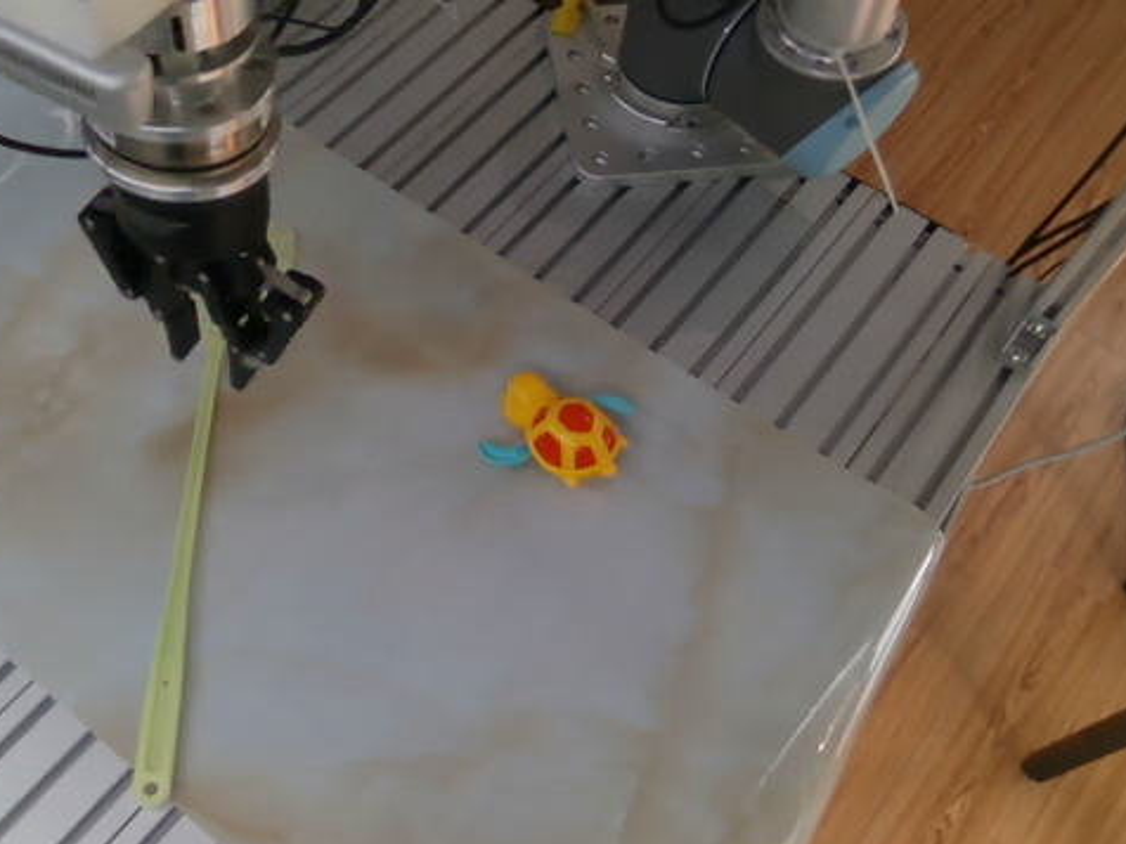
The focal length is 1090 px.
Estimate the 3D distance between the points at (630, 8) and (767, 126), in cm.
17.1
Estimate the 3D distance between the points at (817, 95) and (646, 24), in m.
0.175
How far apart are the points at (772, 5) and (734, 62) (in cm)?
5.7
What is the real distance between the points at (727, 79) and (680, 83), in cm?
7.1
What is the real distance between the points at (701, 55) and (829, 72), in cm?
12.6
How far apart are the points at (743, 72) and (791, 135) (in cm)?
6.6
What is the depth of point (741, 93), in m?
0.903
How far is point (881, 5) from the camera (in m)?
0.777
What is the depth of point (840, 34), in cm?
80.1
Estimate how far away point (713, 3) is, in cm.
89.7
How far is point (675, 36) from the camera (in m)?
0.927
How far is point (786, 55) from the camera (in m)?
0.835
